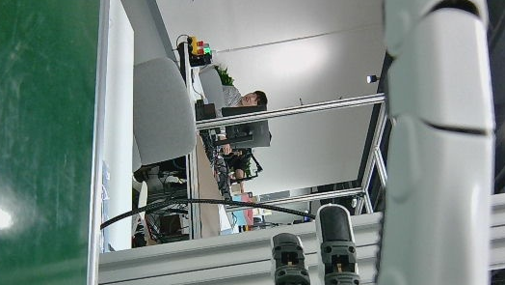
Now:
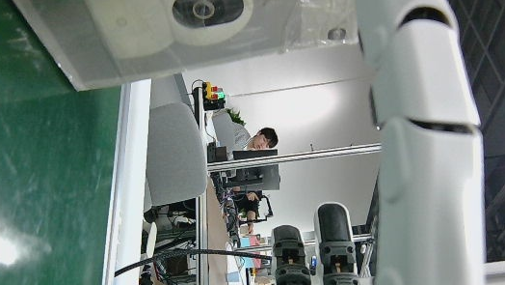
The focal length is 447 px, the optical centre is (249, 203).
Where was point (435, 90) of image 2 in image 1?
moved
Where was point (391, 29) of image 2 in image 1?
moved
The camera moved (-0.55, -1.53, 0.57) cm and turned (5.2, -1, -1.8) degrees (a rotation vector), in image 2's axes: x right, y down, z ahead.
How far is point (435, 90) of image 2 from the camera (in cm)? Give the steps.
In image 1: it moved, so can't triangulate
Depth by eye ~ 7.2 cm
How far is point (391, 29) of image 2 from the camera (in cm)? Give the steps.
In image 1: it moved, so can't triangulate
Depth by eye ~ 7.9 cm
